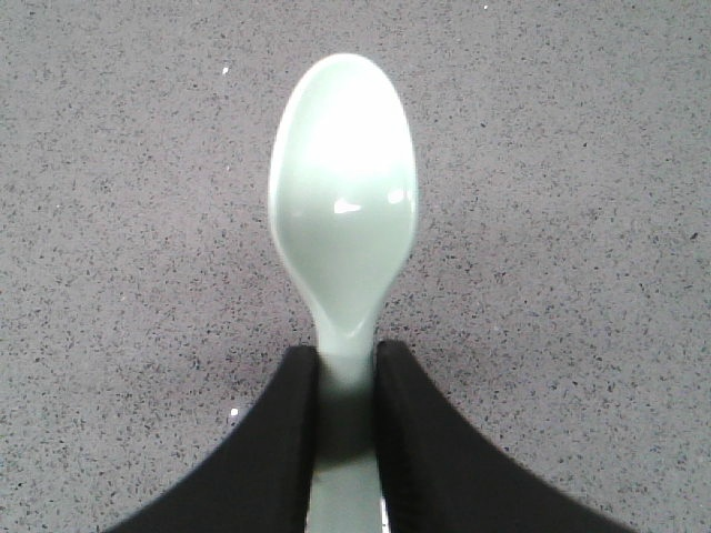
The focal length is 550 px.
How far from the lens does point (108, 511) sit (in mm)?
312

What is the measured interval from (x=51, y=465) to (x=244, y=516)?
1.045 feet

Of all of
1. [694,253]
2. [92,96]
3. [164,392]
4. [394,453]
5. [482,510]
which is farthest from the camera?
[92,96]

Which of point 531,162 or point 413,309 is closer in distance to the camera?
point 413,309

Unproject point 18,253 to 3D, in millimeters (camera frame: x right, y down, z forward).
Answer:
(-211, 7, 358)

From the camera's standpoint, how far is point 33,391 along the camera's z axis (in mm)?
332

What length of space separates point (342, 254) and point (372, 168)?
0.019 metres

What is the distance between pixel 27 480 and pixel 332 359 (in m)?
0.293

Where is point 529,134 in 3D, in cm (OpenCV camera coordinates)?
(12.8, -7.5, 38.3)

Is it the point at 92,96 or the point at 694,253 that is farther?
the point at 92,96

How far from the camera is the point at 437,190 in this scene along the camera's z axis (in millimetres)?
371

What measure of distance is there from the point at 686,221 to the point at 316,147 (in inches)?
13.30

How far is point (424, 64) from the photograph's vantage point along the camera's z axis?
1.316ft

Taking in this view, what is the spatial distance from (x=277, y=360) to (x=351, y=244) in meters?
0.236

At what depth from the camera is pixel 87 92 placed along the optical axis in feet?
1.295

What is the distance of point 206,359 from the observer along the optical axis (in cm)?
33.7

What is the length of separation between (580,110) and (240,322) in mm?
275

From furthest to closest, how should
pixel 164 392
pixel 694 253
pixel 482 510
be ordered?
pixel 694 253 > pixel 164 392 > pixel 482 510

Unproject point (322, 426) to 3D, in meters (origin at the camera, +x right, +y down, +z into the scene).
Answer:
(-0.004, 0.037, 0.112)

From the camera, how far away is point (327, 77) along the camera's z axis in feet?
0.373

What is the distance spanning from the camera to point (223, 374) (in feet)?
1.097

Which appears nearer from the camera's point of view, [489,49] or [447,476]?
[447,476]

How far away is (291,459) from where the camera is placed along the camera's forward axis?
0.075m
